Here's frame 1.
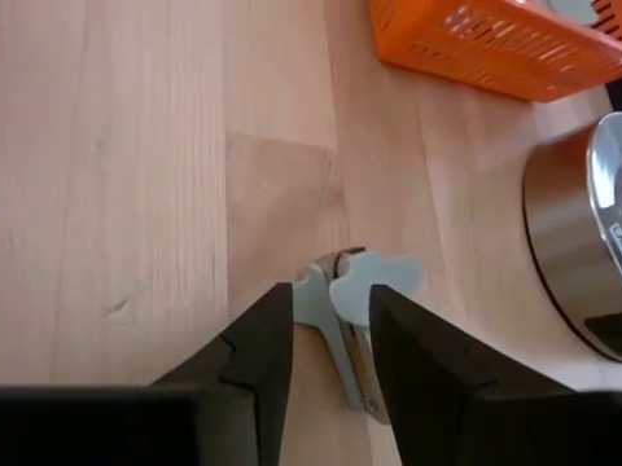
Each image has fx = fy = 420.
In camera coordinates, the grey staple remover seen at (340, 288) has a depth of 12.3 centimeters.
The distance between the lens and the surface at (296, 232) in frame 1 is 14.9 centimeters.
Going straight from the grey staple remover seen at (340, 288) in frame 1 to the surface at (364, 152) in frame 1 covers 7.4 centimeters.
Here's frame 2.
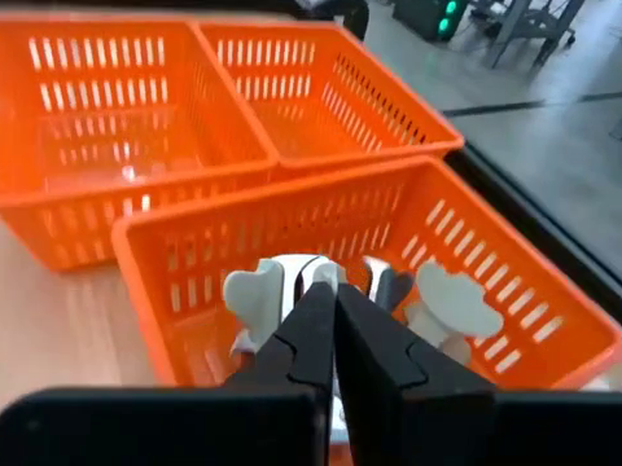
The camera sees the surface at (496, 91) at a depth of 267.6 centimeters.
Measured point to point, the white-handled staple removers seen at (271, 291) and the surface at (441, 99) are 253.8 centimeters apart.
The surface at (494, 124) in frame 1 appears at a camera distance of 22.6 centimeters.
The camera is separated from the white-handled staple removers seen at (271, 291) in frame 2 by 13.0 centimeters.
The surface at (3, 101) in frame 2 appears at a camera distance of 19.4 centimeters.
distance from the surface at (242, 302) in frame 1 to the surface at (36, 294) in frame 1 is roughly 5.6 centimeters
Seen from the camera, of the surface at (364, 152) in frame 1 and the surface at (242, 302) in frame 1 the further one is the surface at (364, 152) in frame 1.
